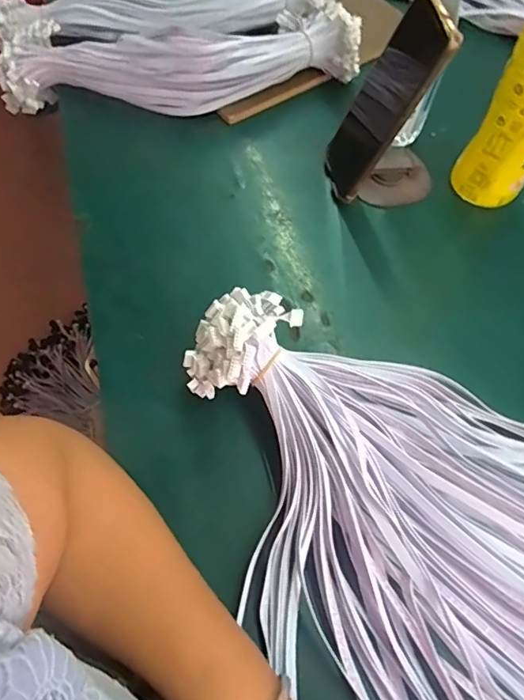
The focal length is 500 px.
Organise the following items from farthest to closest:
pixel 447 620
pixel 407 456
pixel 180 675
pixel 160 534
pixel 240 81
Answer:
pixel 240 81 > pixel 407 456 > pixel 447 620 > pixel 160 534 > pixel 180 675

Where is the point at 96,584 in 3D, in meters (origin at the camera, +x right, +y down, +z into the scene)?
(-0.088, 0.123, 0.260)

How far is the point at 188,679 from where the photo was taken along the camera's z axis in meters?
0.244

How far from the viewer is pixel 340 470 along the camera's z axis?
13.52 inches

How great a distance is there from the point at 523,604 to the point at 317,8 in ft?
2.030

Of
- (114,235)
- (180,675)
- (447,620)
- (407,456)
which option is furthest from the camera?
(114,235)

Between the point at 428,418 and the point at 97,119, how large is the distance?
18.68 inches

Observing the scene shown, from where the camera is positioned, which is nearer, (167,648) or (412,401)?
(167,648)

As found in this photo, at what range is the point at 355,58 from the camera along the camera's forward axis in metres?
0.562

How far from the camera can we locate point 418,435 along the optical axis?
37.8 centimetres

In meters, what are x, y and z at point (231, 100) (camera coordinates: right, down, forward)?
(-0.036, -0.279, 0.548)

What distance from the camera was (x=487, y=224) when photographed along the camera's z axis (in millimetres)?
500

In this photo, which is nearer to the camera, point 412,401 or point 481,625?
point 481,625

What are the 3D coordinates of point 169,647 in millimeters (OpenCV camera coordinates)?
(-47, 148, 251)

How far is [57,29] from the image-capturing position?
551 millimetres

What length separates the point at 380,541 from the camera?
0.333 meters

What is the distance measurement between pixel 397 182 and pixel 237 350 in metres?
0.286

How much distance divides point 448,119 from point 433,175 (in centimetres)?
8.7

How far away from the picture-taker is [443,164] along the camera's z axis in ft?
1.727

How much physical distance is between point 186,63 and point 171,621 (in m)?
0.511

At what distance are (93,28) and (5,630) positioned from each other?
2.089 feet

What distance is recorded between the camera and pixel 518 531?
1.139ft

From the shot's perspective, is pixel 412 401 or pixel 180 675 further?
pixel 412 401
